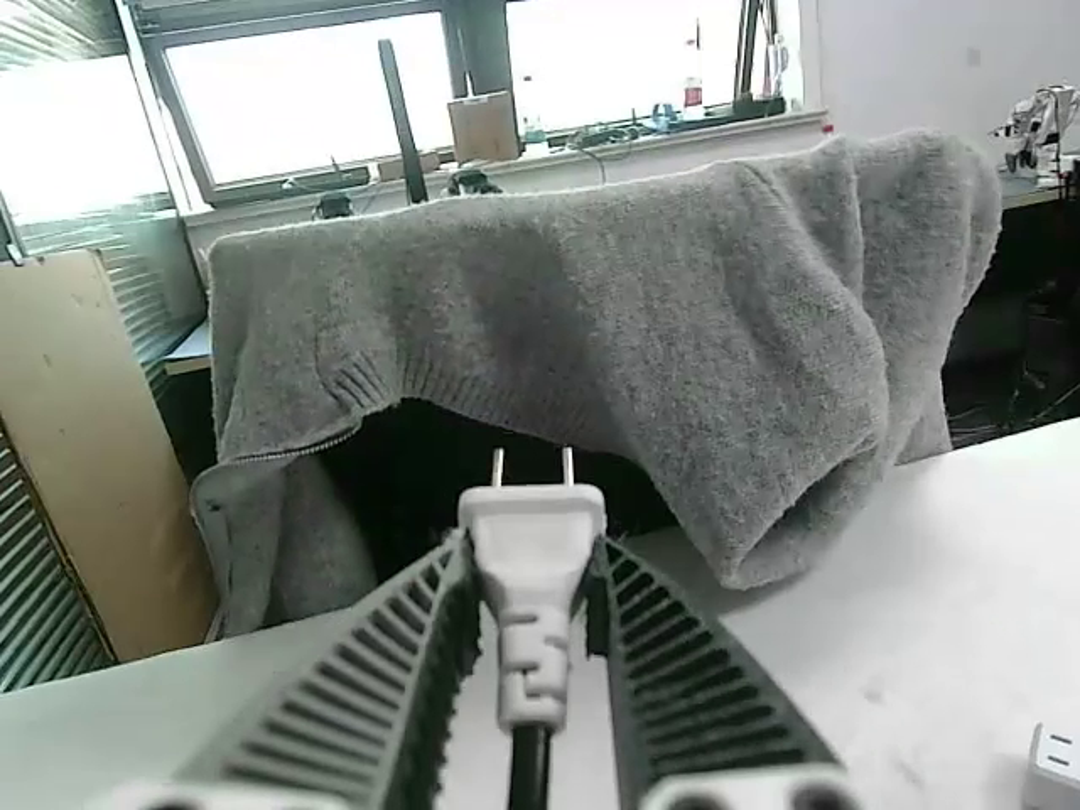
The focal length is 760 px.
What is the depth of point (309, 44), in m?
2.277
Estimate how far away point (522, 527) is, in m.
0.128
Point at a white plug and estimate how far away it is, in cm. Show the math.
Pixel: (534, 535)
Edges: (532, 486), (532, 724)
Size in the image = 724 - 486 = 238 px
Actual size ≈ 3.9 cm
Depth = focal length * actual size / size in the image = 760 * 3.9 / 238 = 12.5 cm
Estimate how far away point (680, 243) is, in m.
0.388
